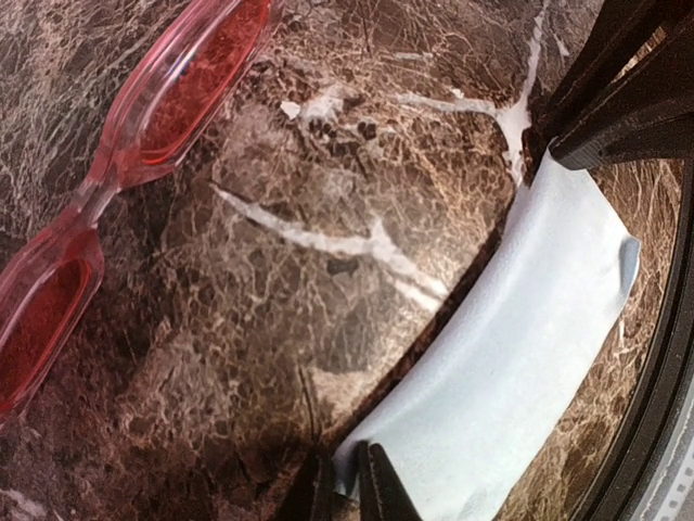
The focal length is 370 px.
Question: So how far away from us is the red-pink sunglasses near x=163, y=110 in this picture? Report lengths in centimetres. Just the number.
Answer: 9.2

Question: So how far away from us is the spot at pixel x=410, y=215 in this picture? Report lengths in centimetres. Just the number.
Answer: 10.4

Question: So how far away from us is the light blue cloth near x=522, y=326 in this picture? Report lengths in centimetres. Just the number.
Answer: 10.7

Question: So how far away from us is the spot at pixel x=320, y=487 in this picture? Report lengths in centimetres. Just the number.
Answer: 7.3

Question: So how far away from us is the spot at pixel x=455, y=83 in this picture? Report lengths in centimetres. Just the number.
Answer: 11.0

